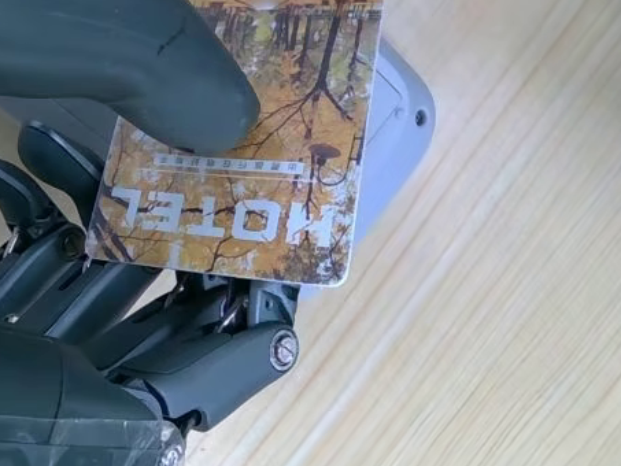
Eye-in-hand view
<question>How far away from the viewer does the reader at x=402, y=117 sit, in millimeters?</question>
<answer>197</answer>
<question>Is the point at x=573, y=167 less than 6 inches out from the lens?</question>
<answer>nope</answer>
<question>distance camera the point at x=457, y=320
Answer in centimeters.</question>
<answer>24.5</answer>
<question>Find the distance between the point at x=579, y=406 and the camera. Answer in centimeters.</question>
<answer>27.6</answer>
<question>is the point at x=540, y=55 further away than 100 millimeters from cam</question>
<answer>yep</answer>
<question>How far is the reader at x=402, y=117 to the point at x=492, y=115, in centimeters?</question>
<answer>5.3</answer>
